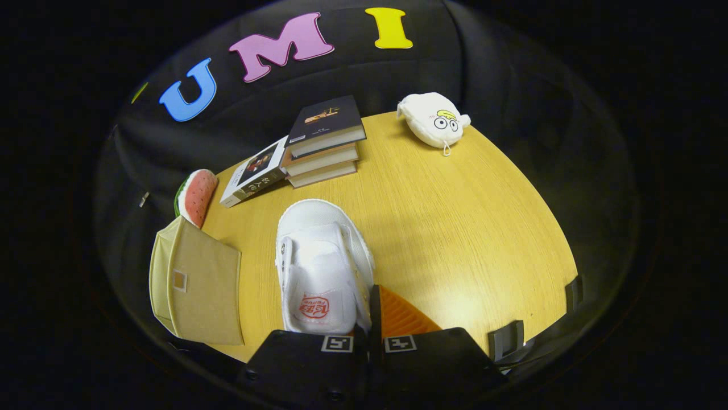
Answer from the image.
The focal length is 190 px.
Question: Camera-to-yellow wooden table at x=455, y=228 range (mm)? Leave out the unit.
Answer: 286

Question: Is the distance from the camera to the spot at pixel x=434, y=180 greater than the distance to the spot at pixel x=484, y=239? True or false?
Answer: True

Question: How far is the spot at pixel x=268, y=168 from me, looking through this camera (mm)? Leave out the unit.
Answer: 387

Question: Along the viewing direction, how far away is the spot at pixel x=479, y=259 (mm)? Leave out the unit.
Answer: 242

Question: Nearer to camera: the spot at pixel x=317, y=153, or the spot at pixel x=263, y=200?
Answer: spot at pixel x=317, y=153

Question: From the camera, how far is the spot at pixel x=365, y=200 (mm)? Leave out the unit.
Answer: 363

